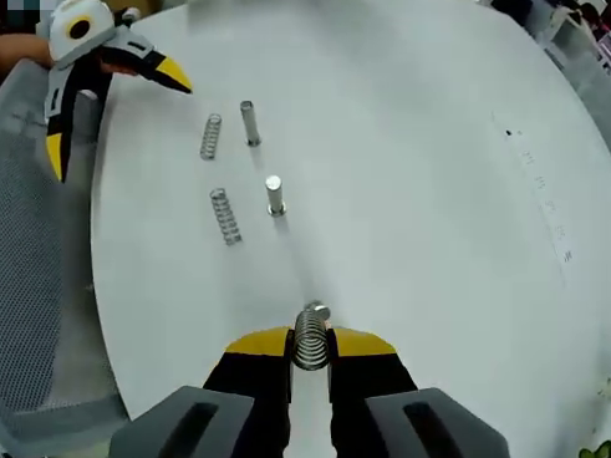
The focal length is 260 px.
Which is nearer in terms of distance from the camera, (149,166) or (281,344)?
(281,344)

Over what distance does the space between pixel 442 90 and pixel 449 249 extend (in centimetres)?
23.7

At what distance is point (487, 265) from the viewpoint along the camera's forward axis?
235mm

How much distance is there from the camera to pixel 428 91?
0.995ft

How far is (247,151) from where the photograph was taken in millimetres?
257

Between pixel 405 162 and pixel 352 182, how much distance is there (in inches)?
2.64

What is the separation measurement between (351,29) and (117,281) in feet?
1.581

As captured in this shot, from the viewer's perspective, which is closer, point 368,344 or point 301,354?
point 368,344

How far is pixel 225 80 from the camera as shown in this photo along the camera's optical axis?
0.943 feet

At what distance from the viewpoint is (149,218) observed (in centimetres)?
23.2

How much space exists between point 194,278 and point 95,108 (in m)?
0.304

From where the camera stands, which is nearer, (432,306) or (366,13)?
(432,306)

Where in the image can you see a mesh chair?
(16, 294)

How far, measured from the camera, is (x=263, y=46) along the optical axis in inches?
12.28

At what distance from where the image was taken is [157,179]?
244 mm

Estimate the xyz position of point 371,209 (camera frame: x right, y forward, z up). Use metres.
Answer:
(0.063, 0.246, 0.018)

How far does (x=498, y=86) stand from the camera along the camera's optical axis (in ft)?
1.087

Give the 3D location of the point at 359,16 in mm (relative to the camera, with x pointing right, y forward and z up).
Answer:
(100, 356, 381)
